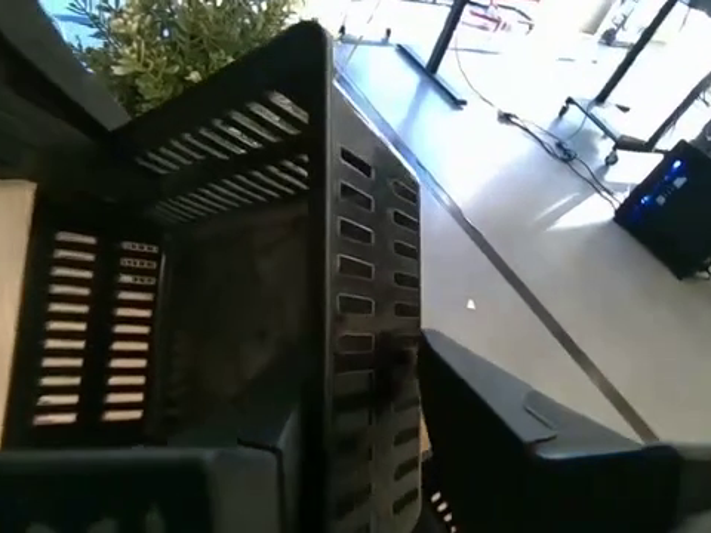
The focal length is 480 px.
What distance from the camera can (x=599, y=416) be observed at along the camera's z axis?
171.1 cm

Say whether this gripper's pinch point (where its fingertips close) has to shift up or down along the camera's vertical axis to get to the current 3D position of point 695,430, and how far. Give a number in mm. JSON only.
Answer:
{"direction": "down", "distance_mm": 586}

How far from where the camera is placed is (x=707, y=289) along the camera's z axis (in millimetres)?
2524

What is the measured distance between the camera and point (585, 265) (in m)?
2.309

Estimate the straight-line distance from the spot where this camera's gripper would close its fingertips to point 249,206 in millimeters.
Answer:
92

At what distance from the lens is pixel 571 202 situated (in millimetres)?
2664

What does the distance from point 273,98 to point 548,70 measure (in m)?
4.362

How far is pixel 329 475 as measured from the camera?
0.085 m

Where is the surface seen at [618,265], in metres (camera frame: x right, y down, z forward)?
(1.273, -0.003, 2.404)

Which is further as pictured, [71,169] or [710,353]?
[710,353]

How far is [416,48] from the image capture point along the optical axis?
11.063ft

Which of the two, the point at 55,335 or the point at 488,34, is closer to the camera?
the point at 55,335

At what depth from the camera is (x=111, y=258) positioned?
0.642 feet

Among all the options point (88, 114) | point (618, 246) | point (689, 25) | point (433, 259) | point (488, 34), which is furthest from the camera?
point (488, 34)

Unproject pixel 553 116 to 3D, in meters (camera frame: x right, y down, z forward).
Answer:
(1.322, -1.009, 3.306)

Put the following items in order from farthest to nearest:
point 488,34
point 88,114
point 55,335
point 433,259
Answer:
1. point 488,34
2. point 433,259
3. point 55,335
4. point 88,114

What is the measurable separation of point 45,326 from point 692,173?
2833mm

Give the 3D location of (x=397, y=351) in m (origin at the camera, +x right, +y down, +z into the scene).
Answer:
(0.010, 0.020, 0.117)

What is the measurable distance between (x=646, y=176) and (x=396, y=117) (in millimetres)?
1328

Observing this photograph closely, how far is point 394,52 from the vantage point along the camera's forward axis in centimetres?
331.8

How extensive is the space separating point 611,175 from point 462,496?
130.52 inches

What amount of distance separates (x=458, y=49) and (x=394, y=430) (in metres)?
3.883

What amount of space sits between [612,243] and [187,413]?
2707mm

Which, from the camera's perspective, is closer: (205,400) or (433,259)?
(205,400)

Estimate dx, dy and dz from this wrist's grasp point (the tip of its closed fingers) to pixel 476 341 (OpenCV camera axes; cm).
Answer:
(42.5, 24.9, 164.1)

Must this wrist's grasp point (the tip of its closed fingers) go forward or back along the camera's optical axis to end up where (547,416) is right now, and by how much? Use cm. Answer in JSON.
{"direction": "back", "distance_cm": 4.1}

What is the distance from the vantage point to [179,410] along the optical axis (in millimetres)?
199
